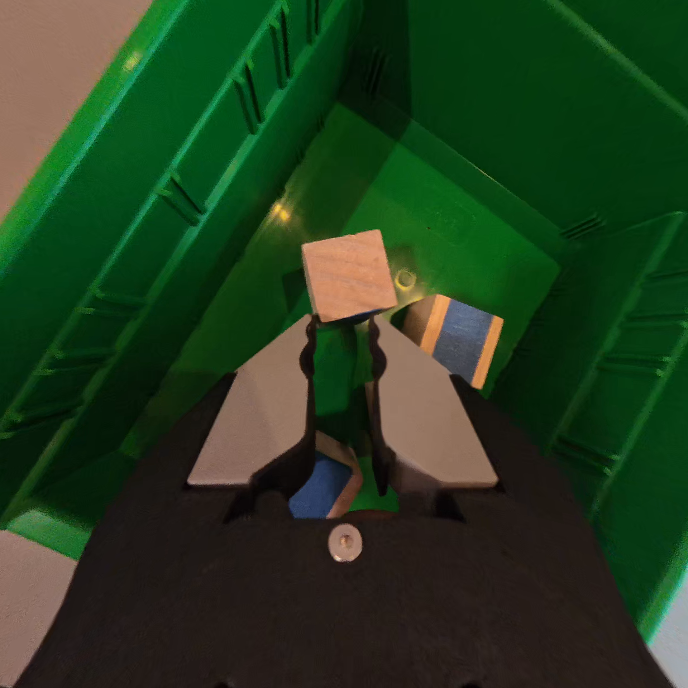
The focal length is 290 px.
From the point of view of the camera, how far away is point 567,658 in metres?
0.038

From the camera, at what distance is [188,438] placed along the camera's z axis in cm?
7.2

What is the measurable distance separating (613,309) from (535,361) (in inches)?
1.77

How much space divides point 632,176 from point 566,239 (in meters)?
0.051

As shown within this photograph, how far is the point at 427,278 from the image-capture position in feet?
0.604

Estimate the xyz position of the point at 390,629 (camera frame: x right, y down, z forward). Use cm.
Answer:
(0.7, 4.0, 4.1)

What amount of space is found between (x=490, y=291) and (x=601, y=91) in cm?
10.0

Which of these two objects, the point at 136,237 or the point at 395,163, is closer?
the point at 136,237

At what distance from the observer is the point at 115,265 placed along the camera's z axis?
95mm

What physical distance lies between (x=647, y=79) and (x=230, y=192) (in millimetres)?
175

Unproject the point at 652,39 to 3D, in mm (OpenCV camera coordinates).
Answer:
(113, -112, 106)

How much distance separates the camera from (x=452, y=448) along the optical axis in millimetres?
70

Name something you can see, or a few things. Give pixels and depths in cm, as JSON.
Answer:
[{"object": "plain-faced wooden cube", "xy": [348, 275], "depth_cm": 12.8}, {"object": "green ribbed plastic bin", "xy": [521, 149], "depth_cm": 16.2}]

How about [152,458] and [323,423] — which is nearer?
[152,458]

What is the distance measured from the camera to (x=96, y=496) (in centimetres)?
13.4

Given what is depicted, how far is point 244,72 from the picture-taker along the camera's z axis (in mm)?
99

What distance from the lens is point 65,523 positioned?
0.386 feet

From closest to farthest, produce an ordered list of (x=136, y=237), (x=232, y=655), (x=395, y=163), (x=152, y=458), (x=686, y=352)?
(x=232, y=655), (x=152, y=458), (x=136, y=237), (x=686, y=352), (x=395, y=163)
